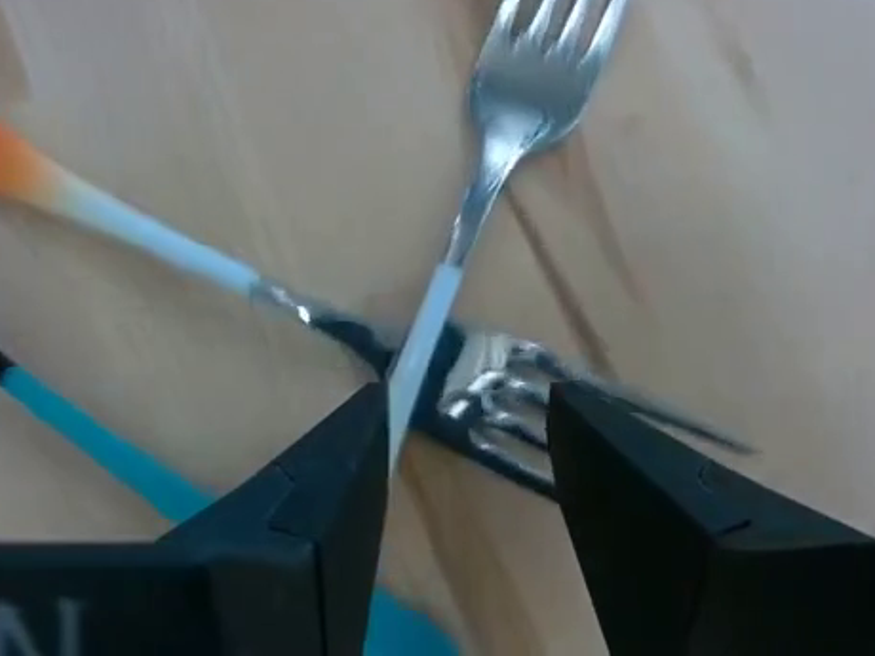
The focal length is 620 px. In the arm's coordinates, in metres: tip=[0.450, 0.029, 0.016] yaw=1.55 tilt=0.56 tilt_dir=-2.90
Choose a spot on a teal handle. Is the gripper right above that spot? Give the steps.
Teal handle: at (143, 476)
Going straight down, the gripper lands at: (489, 414)
Gap right in the image ≈ -0.070 m
Gap up in the image ≈ -0.013 m
Image right, in the arm's axes = (cos(yaw), sin(yaw)) = (cos(1.55), sin(1.55)) = (0.021, 1.000)
Image up, in the arm's axes = (-sin(yaw), cos(yaw)) = (-1.000, 0.021)
Move = gap right × image right + gap up × image up = -0.070 × (0.021, 1.000) + (-0.013) × (-1.000, 0.021) = (0.012, -0.070) m
New position = tip + move = (0.450, 0.029) + (0.012, -0.070) = (0.462, -0.041) m
Distance to move = √(0.012² + (-0.070)²) = 0.071 m
Lined up (within 0.02 m)? 0.071 ≥ 0.02, so no
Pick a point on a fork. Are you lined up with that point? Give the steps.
Fork: at (539, 65)
Going straight down, the gripper lands at: (489, 414)
Gap right in the image ≈ 0.011 m
Gap up in the image ≈ 0.073 m
Image right, in the arm's axes = (cos(yaw), sin(yaw)) = (cos(1.55), sin(1.55)) = (0.021, 1.000)
Image up, in the arm's axes = (-sin(yaw), cos(yaw)) = (-1.000, 0.021)
Move = gap right × image right + gap up × image up = 0.011 × (0.021, 1.000) + 0.073 × (-1.000, 0.021) = (-0.073, 0.013) m
New position = tip + move = (0.450, 0.029) + (-0.073, 0.013) = (0.377, 0.042) m
Distance to move = √((-0.073)² + 0.013²) = 0.074 m
Lined up (within 0.02 m)? 0.074 ≥ 0.02, so no
